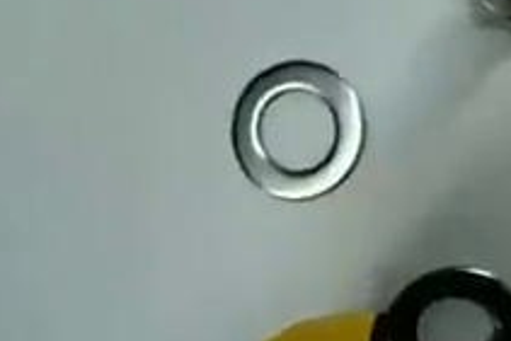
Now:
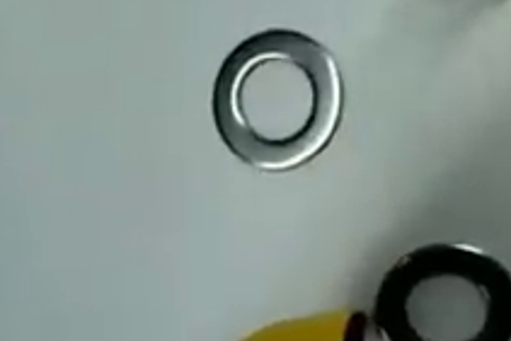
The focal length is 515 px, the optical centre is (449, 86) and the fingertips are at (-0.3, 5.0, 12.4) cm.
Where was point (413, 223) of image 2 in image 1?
[428, 252]
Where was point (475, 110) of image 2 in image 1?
[495, 148]
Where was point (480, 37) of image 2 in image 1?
[504, 80]
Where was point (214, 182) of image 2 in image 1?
[227, 207]
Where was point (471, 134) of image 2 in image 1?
[489, 171]
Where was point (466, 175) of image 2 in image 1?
[482, 207]
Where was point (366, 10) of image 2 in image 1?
[393, 49]
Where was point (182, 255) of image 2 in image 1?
[193, 274]
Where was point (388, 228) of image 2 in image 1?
[403, 258]
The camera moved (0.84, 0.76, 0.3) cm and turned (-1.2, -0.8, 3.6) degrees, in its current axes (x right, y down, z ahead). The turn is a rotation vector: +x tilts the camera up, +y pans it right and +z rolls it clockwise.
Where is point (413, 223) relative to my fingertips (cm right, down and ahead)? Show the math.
Same point in image 1: (428, 252)
Lens distortion: small
Corrected for the turn = (428, 252) rotated by (1.2, 0.8, -3.6) degrees = (445, 241)
Parallax in x = 445 − 413 = 32 px
Pixels from centre = 445 − 449 = -4 px
Depth = (focal length × move right − pixels from centre × move ahead) ÷ parallax = (515 × 0.84 − (-4) × 0.3) ÷ 32 = (432.6 − (-1.2)) ÷ 32 = 433.8 ÷ 32 = 13.6 cm
Right of the camera = (x − centre x) × depth ÷ focal length = (413 − 449) × 13.6 ÷ 515 = -1.0 cm
Down from the camera = (y − centre y) × depth ÷ focal length = (223 − 86) × 13.6 ÷ 515 = 3.6 cm
From the fingertips = (right, down, depth) − fingertips = (-1.0, 3.6, 13.6) − (-0.3, 5.0, 12.4) = (-0.7, -1.4, 1.2) cm
Would the fingertips close on that exact spot? maybe
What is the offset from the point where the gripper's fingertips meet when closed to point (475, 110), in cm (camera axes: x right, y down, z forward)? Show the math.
Same point in image 1: (495, 148)
Lens distortion: small
Corrected for the turn = (495, 148) rotated by (1.2, 0.8, -3.6) degrees = (506, 134)
Parallax in x = 506 − 475 = 31 px
Pixels from centre = 506 − 449 = 57 px
Depth = (focal length × move right − pixels from centre × move ahead) ÷ parallax = (515 × 0.84 − 57 × 0.3) ÷ 31 = (432.6 − 17.1) ÷ 31 = 415.5 ÷ 31 = 13.4 cm
Right of the camera = (x − centre x) × depth ÷ focal length = (475 − 449) × 13.4 ÷ 515 = 0.7 cm
Down from the camera = (y − centre y) × depth ÷ focal length = (110 − 86) × 13.4 ÷ 515 = 0.6 cm
From the fingertips = (right, down, depth) − fingertips = (0.7, 0.6, 13.4) − (-0.3, 5.0, 12.4) = (1.0, -4.4, 1.0) cm
Would the fingertips close on that exact spot? no
